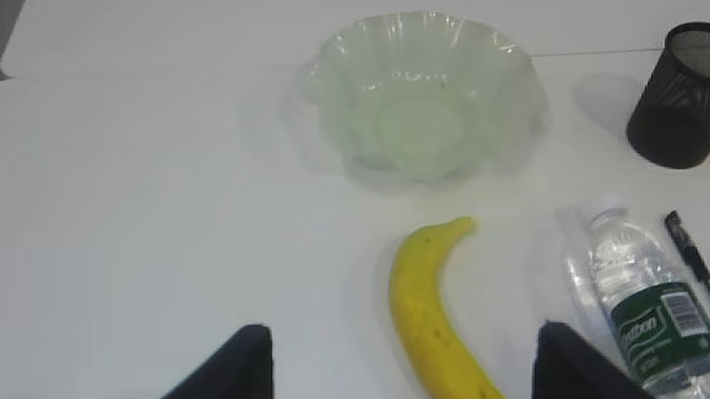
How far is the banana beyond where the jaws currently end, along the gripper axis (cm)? Approx. 24.1 centimetres
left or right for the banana Right
